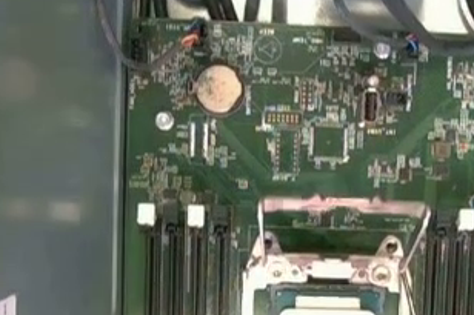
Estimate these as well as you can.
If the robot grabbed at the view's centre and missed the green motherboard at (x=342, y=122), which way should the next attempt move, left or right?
right

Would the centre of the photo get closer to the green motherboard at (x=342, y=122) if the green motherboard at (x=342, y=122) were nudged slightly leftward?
yes

